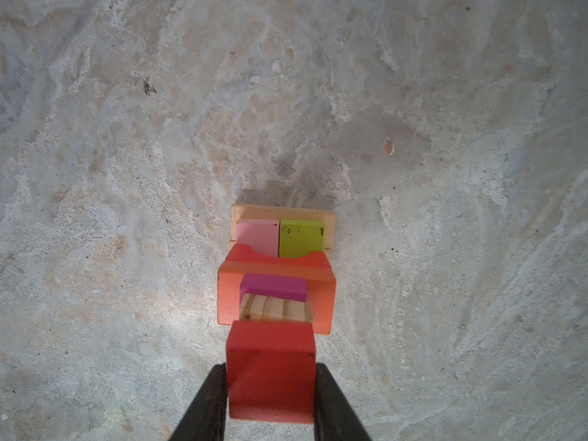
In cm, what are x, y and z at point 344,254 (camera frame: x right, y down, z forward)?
(3.9, 2.6, 19.9)

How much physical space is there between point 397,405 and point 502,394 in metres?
0.087

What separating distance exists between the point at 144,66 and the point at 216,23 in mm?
58

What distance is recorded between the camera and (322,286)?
0.401 ft

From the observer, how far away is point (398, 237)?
19.8 centimetres

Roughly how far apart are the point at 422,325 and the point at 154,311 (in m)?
0.228

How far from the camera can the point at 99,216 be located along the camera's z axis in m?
0.187

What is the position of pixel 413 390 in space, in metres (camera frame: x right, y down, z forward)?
(0.105, 0.141, 0.221)

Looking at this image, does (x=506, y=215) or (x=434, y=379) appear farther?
(x=434, y=379)

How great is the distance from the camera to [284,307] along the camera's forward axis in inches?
3.91

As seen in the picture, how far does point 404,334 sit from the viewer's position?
212 millimetres

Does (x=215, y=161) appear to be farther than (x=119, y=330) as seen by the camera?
No

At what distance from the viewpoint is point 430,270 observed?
7.98 inches

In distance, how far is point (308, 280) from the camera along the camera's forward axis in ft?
0.399

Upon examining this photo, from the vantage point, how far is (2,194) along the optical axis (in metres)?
0.182

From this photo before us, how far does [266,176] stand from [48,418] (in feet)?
1.068

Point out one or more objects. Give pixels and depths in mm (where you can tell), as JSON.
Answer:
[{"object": "red cube", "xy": [270, 366], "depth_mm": 80}, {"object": "tower", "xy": [283, 267]}]
